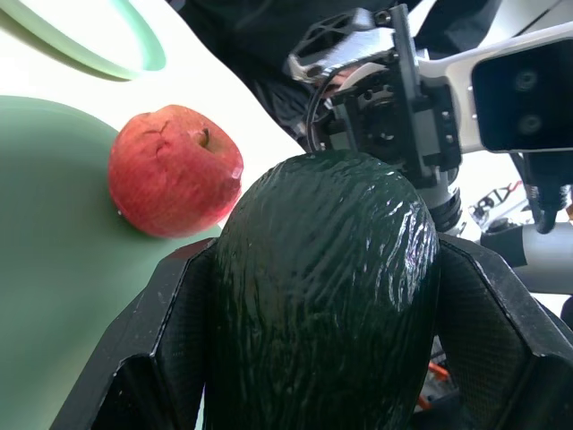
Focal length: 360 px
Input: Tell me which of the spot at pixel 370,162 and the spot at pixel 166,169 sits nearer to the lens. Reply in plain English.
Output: The spot at pixel 370,162, it seems.
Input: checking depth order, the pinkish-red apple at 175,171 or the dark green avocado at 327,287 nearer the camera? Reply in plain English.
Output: The dark green avocado is closest.
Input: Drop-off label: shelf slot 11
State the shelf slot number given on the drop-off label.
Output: Shelf slot 11
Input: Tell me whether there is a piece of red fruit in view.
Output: Yes, there is a piece of red fruit in view.
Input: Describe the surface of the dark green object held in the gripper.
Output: It is glossy and wrinkled, with fine ridges running along it.
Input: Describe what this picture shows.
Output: A gripper holds a shiny dark green object near an apple on a green plate, with another robot arm in the background.
